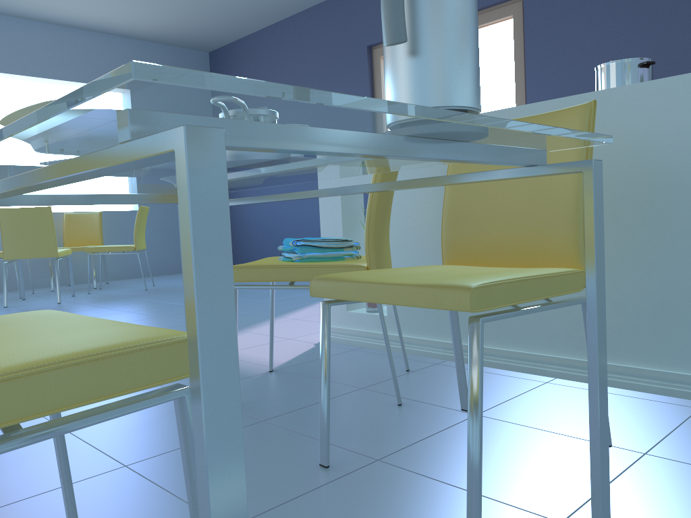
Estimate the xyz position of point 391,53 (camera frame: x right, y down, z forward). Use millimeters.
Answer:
(55, -245, 714)

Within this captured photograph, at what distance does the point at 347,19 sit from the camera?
5263 millimetres

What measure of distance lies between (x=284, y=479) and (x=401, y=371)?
824mm

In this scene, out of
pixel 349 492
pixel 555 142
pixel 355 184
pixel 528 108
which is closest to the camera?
pixel 555 142

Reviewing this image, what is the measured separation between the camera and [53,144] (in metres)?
0.62

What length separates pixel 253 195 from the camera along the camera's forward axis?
647 centimetres

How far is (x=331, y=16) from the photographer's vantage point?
5.40 meters

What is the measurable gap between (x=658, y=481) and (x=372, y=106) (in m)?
0.92

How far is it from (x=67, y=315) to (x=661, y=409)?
1.32 metres

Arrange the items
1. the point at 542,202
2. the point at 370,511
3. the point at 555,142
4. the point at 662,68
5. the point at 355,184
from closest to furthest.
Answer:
the point at 555,142
the point at 370,511
the point at 542,202
the point at 355,184
the point at 662,68

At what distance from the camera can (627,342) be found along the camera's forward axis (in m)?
1.60

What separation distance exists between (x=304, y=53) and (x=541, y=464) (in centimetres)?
518

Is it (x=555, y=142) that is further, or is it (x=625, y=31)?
(x=625, y=31)

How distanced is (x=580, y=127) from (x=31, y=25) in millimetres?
5865

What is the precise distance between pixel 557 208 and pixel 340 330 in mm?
1325

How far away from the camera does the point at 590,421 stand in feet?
2.84

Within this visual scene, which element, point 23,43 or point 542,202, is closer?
point 542,202

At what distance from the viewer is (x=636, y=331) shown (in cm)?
158

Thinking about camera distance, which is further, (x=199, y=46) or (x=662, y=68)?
(x=199, y=46)

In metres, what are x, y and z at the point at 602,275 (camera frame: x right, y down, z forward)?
(0.37, 0.02, 0.86)

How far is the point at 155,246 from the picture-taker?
6.45 metres

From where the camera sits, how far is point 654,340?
1.55 m

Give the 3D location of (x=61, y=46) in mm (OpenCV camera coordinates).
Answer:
(-2735, -2047, 5753)
